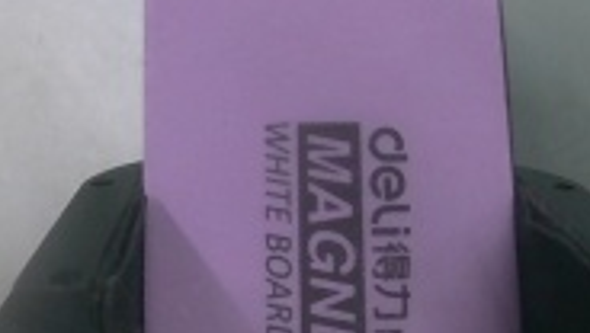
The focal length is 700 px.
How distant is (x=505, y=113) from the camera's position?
0.293 ft

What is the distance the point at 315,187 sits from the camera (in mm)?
88

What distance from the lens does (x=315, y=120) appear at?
0.089m

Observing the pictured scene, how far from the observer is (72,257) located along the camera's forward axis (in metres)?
0.075

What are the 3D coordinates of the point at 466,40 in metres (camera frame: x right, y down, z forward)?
(0.022, -0.016, 0.090)

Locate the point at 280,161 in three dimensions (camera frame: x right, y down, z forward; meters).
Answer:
(-0.002, -0.001, 0.089)

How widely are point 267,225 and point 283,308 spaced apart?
11mm

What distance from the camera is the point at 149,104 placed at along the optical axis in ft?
0.296

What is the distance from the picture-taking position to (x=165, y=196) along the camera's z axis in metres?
0.089

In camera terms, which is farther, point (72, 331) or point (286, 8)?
point (286, 8)

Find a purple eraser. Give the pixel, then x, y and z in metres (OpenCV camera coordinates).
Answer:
(328, 222), at (0.004, 0.007, 0.088)

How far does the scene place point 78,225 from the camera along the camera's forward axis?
82 millimetres

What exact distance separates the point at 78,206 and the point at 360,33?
4.2 centimetres

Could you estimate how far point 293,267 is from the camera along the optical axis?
8.7 cm

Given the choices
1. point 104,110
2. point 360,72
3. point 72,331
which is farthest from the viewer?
point 104,110

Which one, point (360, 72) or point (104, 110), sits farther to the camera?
point (104, 110)

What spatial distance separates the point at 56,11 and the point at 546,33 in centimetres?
16.4

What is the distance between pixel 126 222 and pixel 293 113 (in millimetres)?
25
